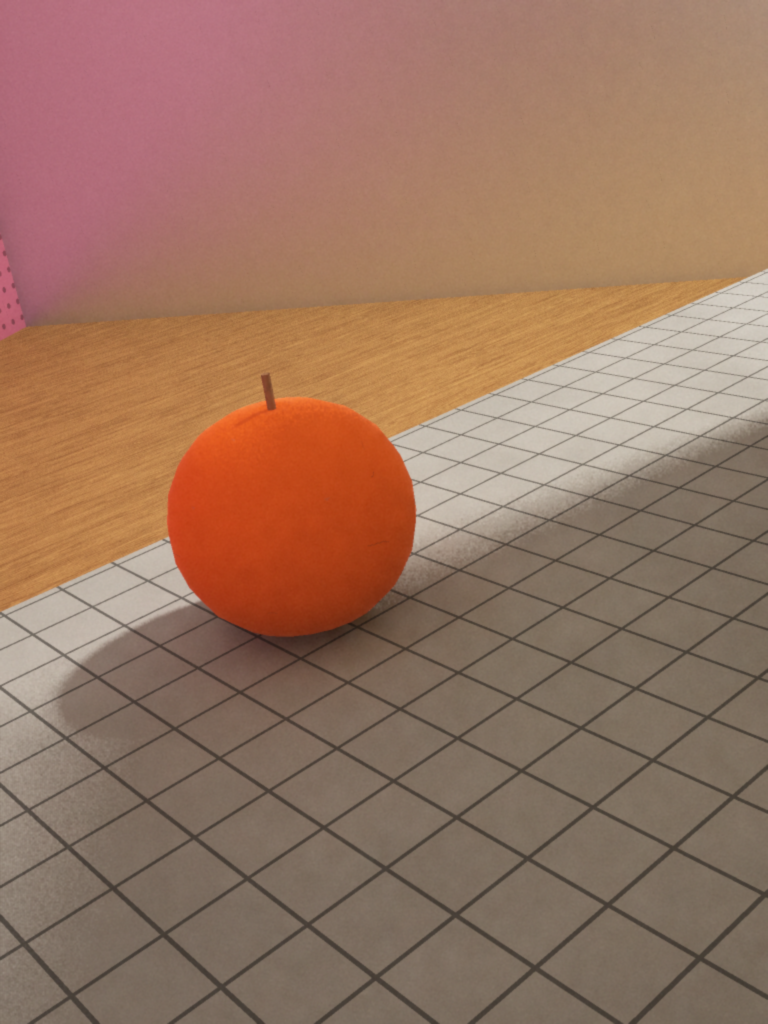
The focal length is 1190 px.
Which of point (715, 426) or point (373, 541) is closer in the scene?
point (373, 541)

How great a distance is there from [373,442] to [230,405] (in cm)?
249.8

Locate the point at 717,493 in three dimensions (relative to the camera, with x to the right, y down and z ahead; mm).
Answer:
(109, -6, 389)

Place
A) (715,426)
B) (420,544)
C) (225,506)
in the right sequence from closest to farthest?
(225,506) < (420,544) < (715,426)

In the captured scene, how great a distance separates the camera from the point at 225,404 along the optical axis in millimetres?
2797

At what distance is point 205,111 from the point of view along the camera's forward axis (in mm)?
3388

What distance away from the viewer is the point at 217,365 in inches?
122.69

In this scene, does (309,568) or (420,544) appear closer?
(309,568)

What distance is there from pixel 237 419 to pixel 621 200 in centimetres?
302.6

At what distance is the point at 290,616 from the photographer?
0.317m

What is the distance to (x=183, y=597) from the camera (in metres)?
0.376

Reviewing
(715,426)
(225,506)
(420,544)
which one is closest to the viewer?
(225,506)

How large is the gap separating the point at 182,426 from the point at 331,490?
2.434 m

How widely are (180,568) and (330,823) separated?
95mm

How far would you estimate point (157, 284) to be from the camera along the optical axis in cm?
366.9

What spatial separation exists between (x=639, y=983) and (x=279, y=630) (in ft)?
0.476

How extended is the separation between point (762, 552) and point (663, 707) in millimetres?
85

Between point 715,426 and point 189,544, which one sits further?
point 715,426

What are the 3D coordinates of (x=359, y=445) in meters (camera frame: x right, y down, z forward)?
(-0.007, -0.018, 0.318)

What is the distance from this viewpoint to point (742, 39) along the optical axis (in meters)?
2.918

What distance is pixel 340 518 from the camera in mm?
308

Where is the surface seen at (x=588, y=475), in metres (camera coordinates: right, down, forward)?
(0.072, -0.013, 0.418)

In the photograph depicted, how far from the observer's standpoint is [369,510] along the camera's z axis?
12.32 inches
